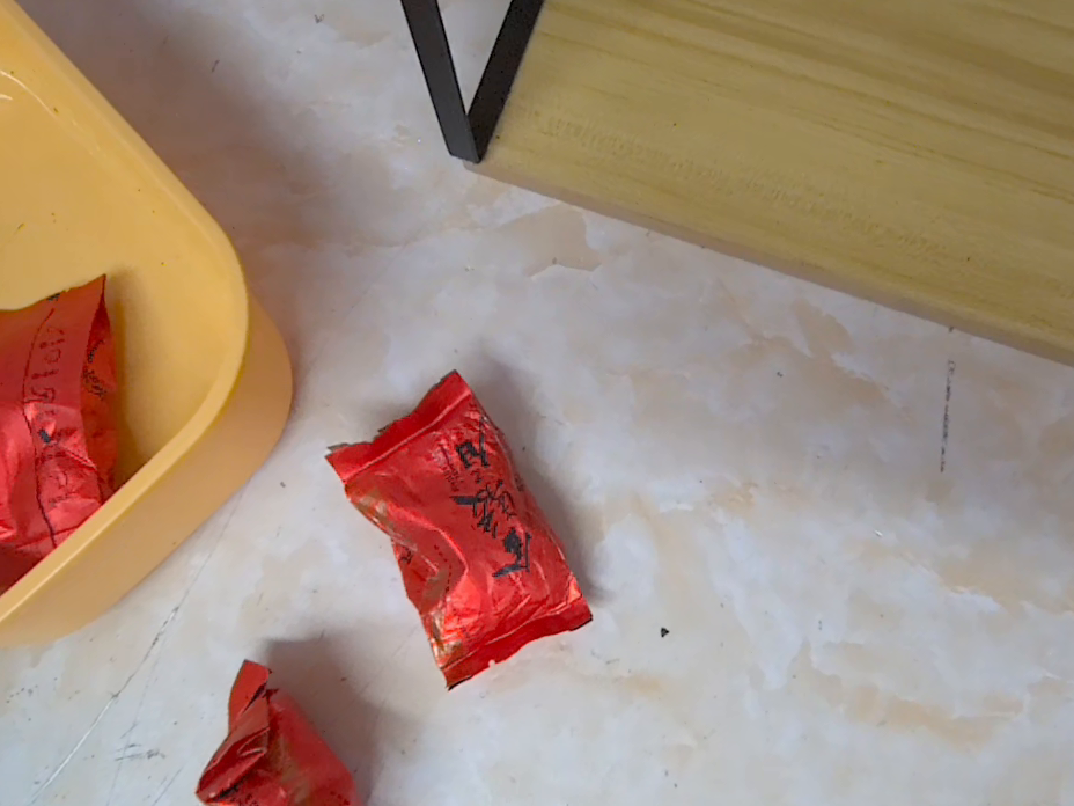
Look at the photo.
### Would the red packet at pixel (x=434, y=485) go between two walls 100mm apart?
yep

